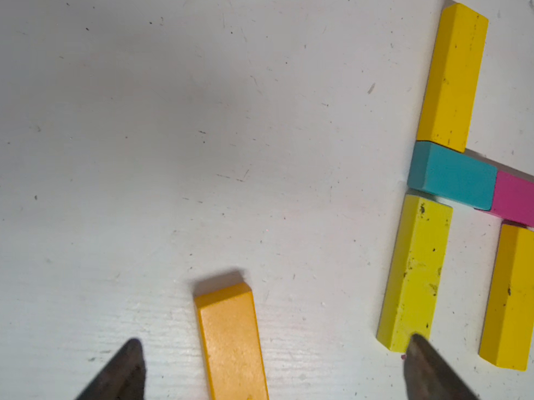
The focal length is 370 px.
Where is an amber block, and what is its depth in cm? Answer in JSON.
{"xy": [231, 356], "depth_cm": 18.3}
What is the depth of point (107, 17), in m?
0.181
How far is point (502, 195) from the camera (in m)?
0.250
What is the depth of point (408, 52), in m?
0.243
